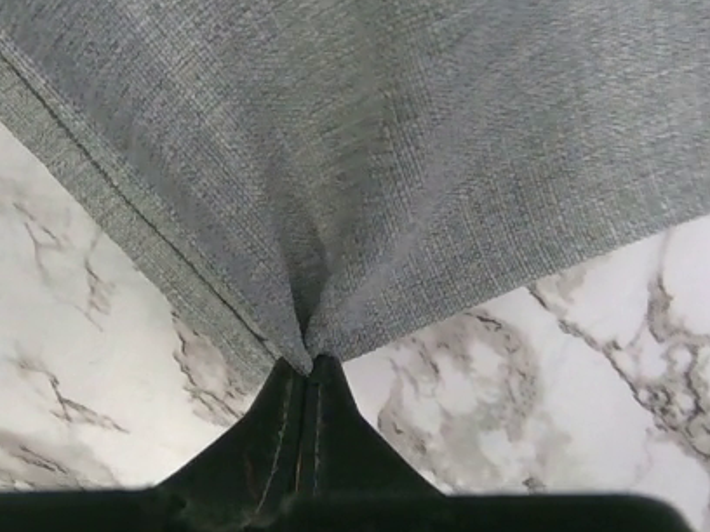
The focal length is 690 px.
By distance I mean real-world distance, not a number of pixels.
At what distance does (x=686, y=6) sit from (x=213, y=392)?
137 millimetres

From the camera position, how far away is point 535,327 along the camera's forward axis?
0.553ft

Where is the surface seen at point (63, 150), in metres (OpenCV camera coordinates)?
(-0.058, -0.023, 0.134)

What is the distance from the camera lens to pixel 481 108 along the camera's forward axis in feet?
0.44

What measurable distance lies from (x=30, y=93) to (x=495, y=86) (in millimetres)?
88

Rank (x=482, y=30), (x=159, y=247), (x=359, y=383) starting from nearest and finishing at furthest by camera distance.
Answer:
1. (x=482, y=30)
2. (x=159, y=247)
3. (x=359, y=383)

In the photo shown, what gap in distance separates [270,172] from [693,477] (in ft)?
0.52

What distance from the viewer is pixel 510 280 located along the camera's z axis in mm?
155

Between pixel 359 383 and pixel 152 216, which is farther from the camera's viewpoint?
pixel 359 383

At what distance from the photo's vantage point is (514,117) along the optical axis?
13.6cm

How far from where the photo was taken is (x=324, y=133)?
0.456 feet

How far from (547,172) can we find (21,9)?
0.342 ft

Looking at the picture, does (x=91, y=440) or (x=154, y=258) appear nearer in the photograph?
(x=154, y=258)

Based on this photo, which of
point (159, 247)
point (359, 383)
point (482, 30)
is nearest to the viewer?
point (482, 30)

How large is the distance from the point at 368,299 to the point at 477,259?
0.03 meters

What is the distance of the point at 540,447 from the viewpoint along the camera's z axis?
19.5cm

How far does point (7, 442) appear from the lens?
18.7 centimetres

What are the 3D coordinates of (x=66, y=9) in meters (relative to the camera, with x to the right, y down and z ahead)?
(-0.052, -0.046, 0.121)

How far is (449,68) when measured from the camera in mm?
130

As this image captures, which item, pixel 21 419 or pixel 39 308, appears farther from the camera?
pixel 21 419

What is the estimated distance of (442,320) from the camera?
6.56 inches

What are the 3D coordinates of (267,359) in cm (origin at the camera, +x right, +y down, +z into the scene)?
(-2.2, 2.3, 17.0)

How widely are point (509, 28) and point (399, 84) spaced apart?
0.02 m
